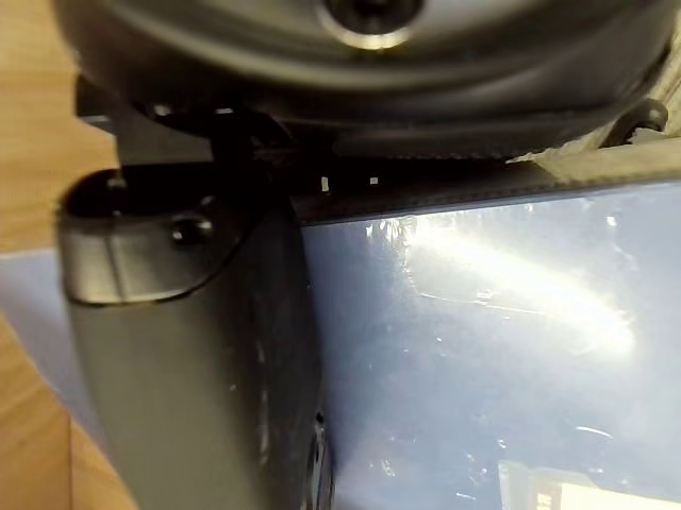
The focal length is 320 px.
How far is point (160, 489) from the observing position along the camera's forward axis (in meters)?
0.054

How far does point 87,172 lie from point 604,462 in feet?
1.099

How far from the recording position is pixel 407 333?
0.083m

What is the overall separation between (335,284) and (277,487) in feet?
0.144

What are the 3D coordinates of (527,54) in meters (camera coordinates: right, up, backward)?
(0.023, 0.026, -0.041)

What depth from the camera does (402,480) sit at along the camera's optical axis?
0.107 m

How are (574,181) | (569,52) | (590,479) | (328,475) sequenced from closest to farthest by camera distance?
(569,52) → (574,181) → (590,479) → (328,475)

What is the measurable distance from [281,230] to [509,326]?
5.7 cm

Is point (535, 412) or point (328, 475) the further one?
point (328, 475)

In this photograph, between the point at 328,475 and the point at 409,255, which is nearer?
the point at 409,255

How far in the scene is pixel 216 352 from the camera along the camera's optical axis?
4.8cm

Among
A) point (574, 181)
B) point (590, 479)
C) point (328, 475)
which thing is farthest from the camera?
point (328, 475)

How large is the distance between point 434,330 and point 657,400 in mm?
51

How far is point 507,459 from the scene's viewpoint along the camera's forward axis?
89 mm

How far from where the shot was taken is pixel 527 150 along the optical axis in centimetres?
6.0

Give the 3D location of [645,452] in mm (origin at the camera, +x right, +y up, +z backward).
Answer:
(73, -47, -76)

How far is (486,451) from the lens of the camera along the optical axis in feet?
0.297

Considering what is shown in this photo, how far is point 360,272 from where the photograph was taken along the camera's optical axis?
0.078 m

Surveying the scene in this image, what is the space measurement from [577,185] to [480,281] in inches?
1.02

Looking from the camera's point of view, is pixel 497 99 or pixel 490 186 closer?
pixel 497 99

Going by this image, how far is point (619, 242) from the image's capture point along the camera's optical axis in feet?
0.201

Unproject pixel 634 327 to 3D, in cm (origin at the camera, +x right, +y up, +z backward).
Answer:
(6.1, -1.5, -6.8)

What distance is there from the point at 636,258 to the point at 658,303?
1.2 centimetres
